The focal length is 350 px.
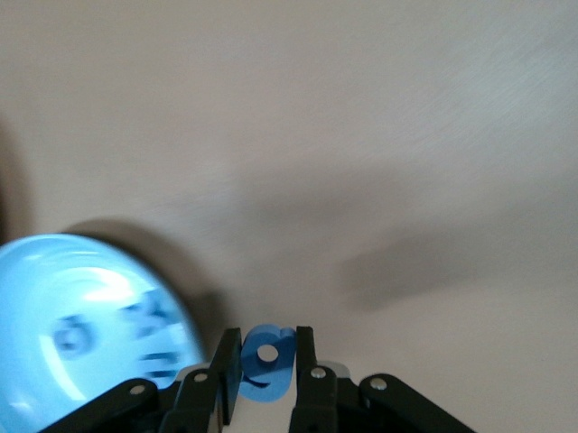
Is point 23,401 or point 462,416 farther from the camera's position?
point 23,401

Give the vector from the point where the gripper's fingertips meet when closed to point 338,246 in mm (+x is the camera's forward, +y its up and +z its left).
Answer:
(46, 42, -39)

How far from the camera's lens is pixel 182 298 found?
236 millimetres

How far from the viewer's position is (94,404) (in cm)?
10.1

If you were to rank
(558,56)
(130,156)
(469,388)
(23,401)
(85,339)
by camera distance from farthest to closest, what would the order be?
1. (23,401)
2. (85,339)
3. (130,156)
4. (469,388)
5. (558,56)

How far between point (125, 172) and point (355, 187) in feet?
0.494

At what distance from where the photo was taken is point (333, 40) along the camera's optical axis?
19.3 centimetres

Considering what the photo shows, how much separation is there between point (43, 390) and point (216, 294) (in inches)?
6.68

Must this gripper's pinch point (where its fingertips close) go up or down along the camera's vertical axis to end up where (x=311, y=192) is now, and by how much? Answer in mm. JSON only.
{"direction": "up", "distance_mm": 75}

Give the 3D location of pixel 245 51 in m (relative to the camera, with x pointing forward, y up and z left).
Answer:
(0.204, 0.097, 0.027)

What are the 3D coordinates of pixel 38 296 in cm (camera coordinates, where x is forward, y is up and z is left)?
(25.5, -5.8, 18.6)

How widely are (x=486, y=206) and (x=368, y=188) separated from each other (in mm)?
64

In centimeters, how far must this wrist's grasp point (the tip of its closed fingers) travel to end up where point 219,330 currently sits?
8.1

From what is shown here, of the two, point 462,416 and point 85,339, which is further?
point 85,339

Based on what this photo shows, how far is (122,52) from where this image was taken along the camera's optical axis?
21.9 cm

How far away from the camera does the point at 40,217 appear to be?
9.86 inches

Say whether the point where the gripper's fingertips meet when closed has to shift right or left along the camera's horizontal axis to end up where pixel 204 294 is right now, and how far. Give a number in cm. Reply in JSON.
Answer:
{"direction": "left", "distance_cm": 4.7}

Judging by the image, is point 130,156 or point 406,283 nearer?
point 406,283

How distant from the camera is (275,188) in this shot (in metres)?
0.212

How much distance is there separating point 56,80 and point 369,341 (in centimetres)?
26.6

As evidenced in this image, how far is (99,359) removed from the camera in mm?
253

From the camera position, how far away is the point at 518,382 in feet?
0.658

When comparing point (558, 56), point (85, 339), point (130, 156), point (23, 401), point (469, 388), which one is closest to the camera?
point (558, 56)

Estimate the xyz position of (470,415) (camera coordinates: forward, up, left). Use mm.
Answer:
(209, -119, -109)

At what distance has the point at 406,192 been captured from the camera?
0.197 m

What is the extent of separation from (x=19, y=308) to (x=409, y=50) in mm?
318

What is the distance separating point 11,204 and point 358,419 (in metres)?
0.280
